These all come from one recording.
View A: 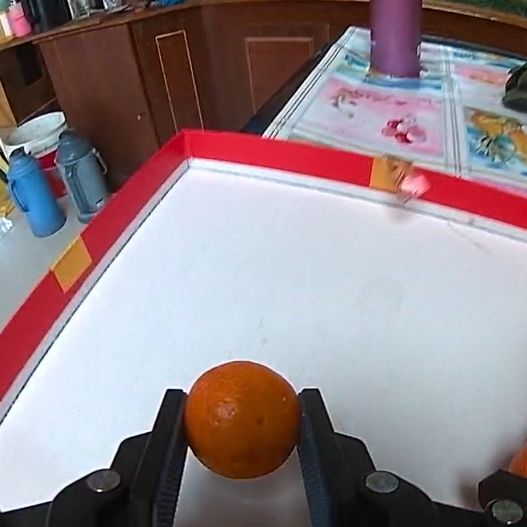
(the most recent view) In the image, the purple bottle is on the right.
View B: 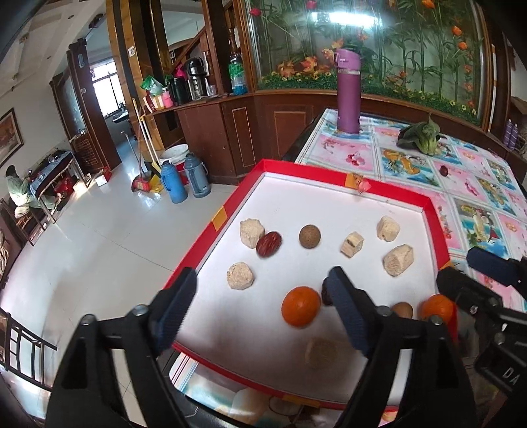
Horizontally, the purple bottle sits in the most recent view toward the right.
